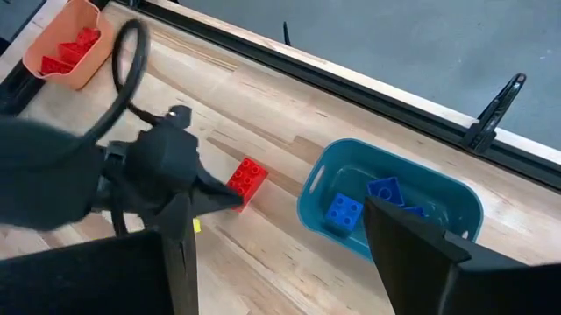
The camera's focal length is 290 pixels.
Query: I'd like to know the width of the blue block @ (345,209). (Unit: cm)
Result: 3.1
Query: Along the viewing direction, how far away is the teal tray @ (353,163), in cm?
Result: 33.5
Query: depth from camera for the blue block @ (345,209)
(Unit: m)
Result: 0.310
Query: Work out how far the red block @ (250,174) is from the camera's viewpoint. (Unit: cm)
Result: 35.8
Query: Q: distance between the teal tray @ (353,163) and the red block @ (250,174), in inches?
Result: 5.0
